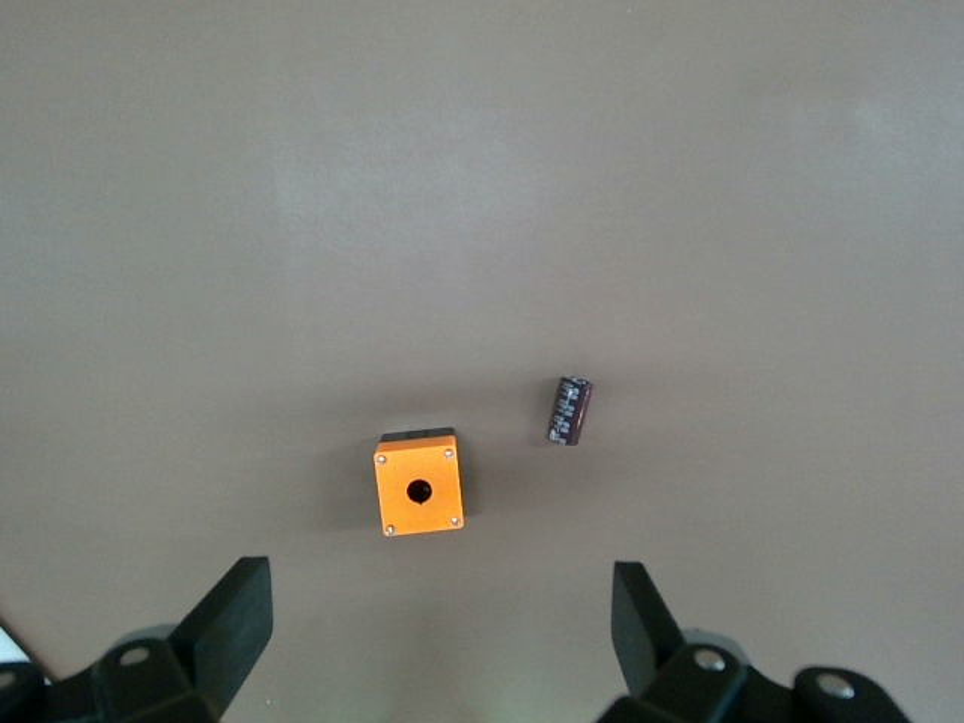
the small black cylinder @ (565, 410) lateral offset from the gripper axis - Right: 9 centimeters.
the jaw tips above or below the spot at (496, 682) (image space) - Above.
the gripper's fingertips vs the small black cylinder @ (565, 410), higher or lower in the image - Lower.
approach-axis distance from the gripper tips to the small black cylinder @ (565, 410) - 38 centimeters.
